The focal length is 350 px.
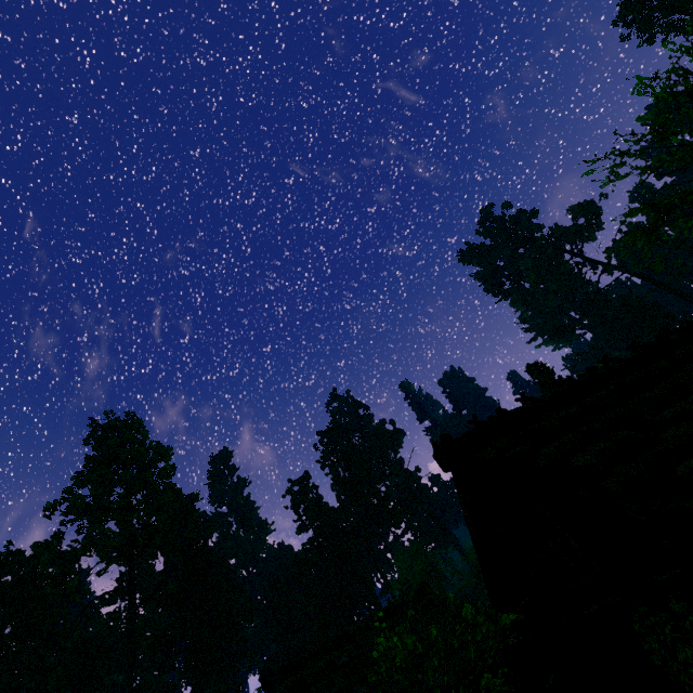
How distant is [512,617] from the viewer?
6.99 meters

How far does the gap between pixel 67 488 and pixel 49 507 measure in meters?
7.43

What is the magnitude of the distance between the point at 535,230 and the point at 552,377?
157 ft

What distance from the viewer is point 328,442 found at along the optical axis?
69.4 m

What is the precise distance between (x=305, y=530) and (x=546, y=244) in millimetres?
75325

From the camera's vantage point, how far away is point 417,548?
57.5 meters

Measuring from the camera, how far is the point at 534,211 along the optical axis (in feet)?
262

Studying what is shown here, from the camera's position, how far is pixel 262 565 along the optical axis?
7725cm

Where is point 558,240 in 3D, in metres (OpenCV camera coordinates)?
(42.88, -21.39, 70.19)

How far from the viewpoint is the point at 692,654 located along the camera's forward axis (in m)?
4.96

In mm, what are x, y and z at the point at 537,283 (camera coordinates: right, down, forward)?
(38851, -12877, 70438)

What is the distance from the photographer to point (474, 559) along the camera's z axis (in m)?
49.3

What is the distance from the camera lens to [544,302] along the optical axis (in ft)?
252

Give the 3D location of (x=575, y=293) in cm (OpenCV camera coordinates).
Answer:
(5147, -1180, 7788)

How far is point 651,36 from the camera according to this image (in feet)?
180

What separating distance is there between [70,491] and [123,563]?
1316 cm
